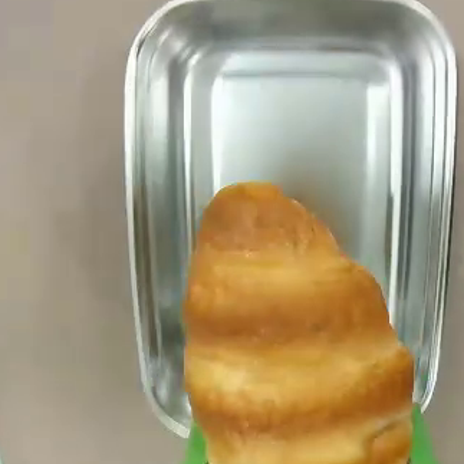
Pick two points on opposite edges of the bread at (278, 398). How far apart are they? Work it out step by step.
True span ≈ 4.7 cm
Edges: (190, 398), (410, 398)
Span in pixels = 410 - 190 = 220 px
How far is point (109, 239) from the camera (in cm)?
25.7
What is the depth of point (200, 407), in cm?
10.6
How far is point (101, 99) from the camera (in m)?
0.24
